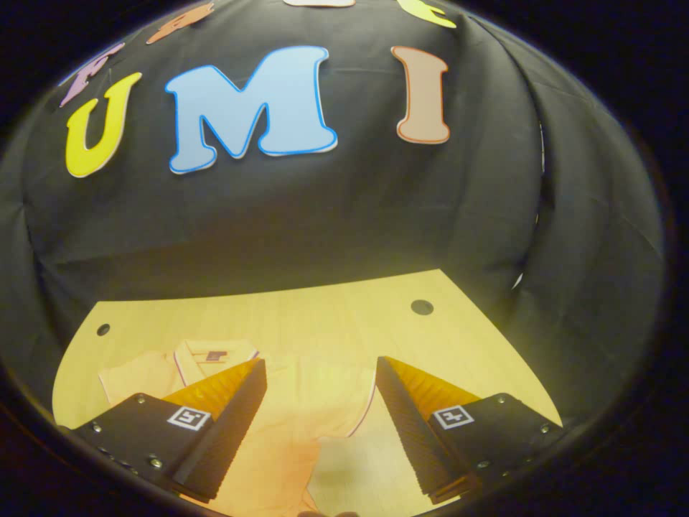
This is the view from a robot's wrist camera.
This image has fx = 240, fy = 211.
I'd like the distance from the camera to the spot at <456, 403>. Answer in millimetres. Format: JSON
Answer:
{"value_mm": 77}
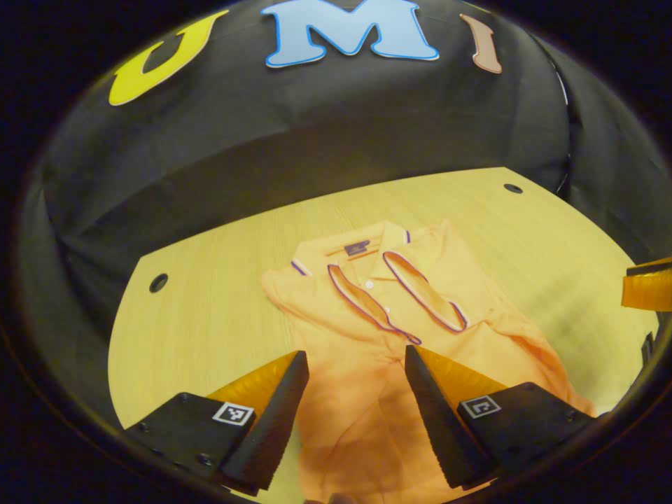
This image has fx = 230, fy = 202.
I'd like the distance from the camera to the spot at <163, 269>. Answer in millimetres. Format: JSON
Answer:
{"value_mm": 400}
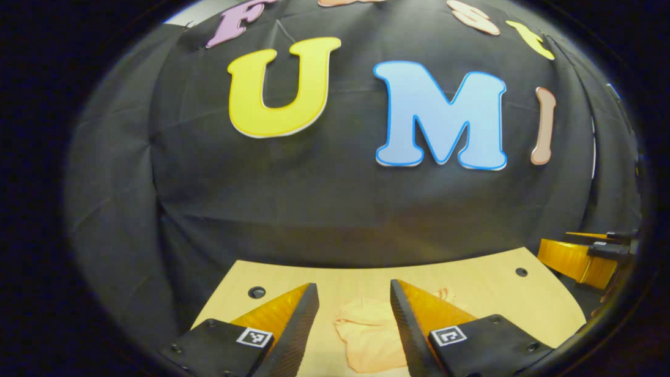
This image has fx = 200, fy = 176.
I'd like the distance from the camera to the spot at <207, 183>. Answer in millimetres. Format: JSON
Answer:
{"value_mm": 580}
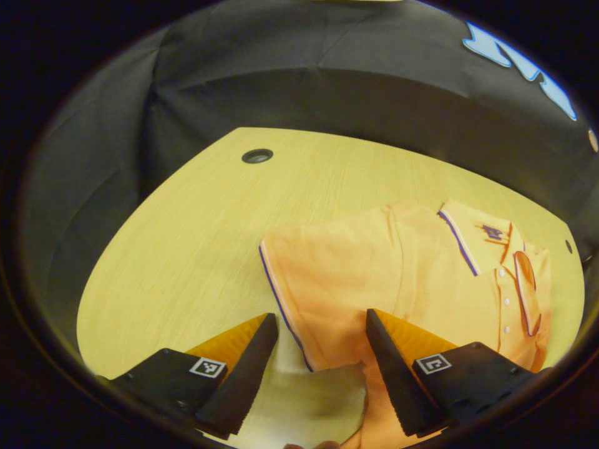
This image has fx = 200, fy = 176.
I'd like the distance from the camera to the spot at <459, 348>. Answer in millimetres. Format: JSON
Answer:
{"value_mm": 53}
